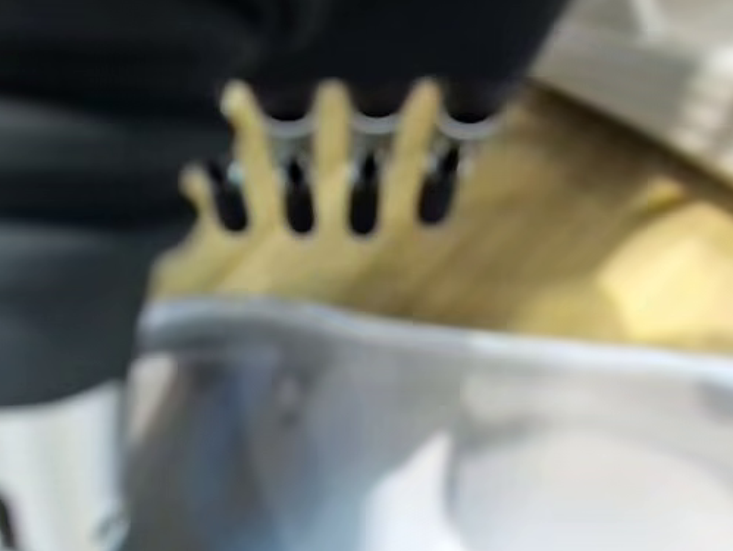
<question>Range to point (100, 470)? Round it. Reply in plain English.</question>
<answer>Roughly 9 cm.</answer>
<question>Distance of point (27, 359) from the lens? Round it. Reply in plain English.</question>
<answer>It's 7 cm away.</answer>
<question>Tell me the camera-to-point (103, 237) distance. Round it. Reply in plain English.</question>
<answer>It's roughly 6 cm from the lens.</answer>
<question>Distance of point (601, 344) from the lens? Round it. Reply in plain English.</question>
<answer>It's roughly 22 cm from the lens.</answer>
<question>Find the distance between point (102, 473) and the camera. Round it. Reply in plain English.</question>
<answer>Around 10 cm.</answer>
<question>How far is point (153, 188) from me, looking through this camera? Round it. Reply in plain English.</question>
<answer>Close to 6 cm.</answer>
